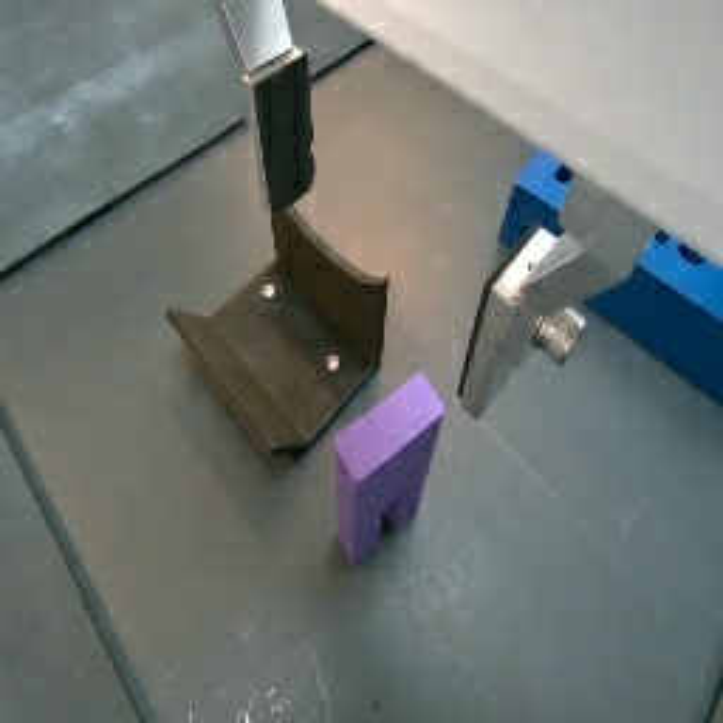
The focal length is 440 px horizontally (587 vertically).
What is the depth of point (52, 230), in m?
0.394
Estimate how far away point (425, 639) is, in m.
0.260
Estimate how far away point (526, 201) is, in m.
0.367
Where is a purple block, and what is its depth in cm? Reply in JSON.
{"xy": [382, 458], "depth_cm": 20.2}
